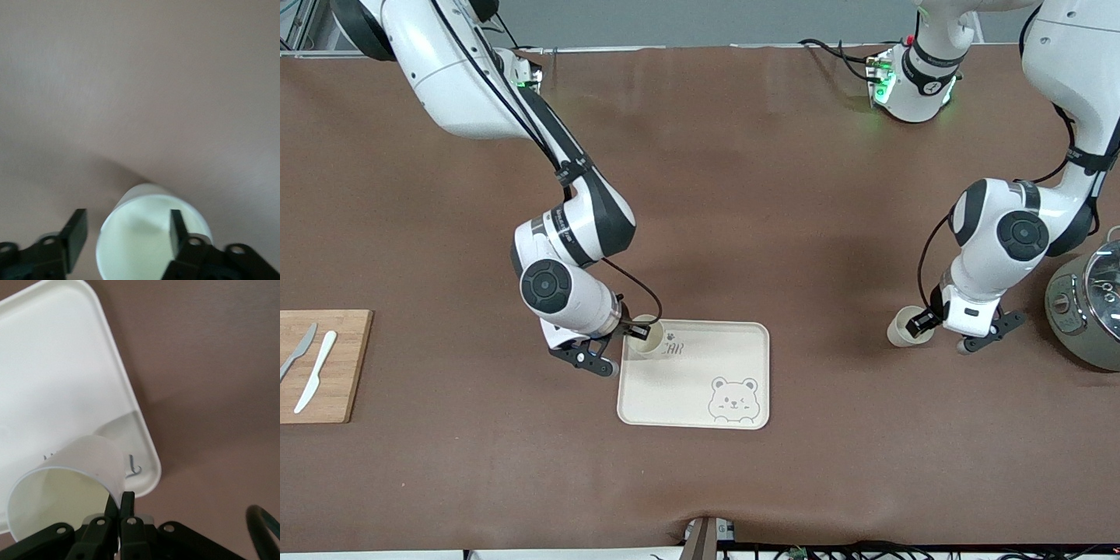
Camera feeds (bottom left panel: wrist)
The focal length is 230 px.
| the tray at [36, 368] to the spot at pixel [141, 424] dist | 12 centimeters |
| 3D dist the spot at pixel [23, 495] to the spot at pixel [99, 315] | 16 centimeters |
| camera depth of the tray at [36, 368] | 22 centimeters |
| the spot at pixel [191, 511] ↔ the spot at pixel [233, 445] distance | 9 centimeters |
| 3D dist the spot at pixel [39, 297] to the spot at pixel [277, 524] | 32 centimeters |
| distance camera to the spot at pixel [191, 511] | 25 centimeters |
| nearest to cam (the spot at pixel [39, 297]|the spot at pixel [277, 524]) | the spot at pixel [39, 297] |
